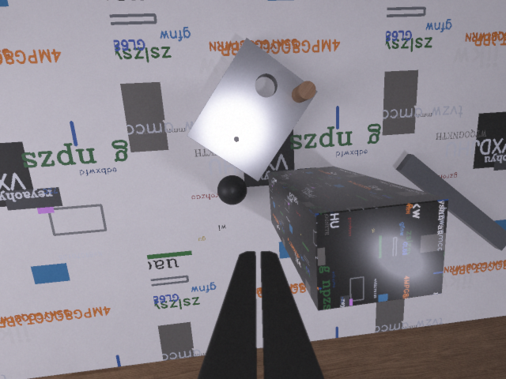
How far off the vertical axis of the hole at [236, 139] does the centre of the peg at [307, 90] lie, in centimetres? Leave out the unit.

9.9

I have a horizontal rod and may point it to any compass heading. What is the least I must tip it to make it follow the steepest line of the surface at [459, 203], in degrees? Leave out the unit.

0

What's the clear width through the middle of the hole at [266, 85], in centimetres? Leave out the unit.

2.9

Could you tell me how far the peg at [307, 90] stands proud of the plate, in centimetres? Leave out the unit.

3.5

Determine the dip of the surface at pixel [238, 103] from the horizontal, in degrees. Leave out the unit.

0

